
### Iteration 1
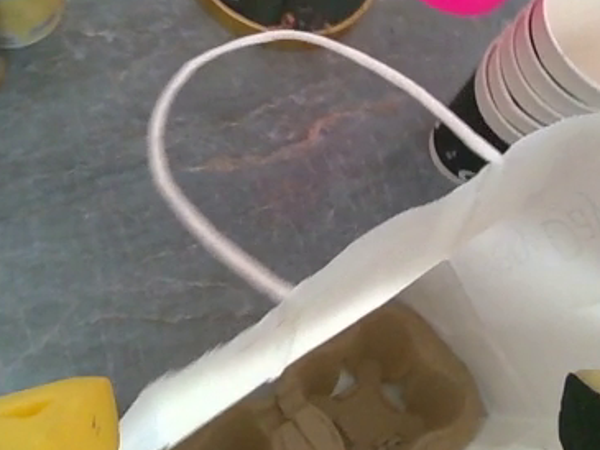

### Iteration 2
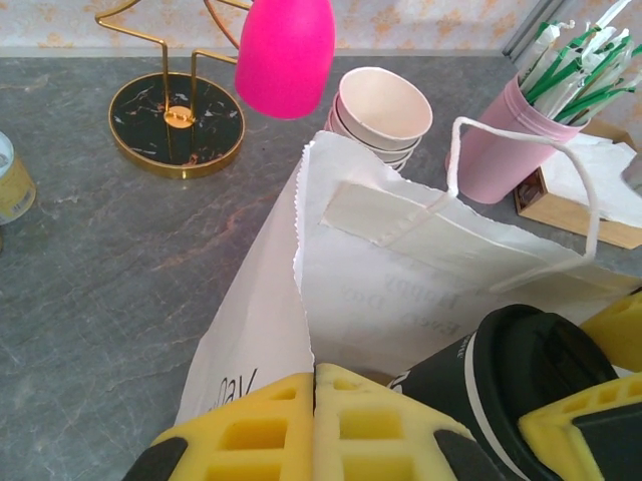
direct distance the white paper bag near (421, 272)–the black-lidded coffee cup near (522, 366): 6.9 centimeters
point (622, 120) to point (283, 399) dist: 87.6 centimeters
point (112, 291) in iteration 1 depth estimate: 41.2 centimeters
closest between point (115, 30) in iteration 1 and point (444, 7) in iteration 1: point (444, 7) in iteration 1
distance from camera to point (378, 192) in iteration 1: 47.8 centimeters
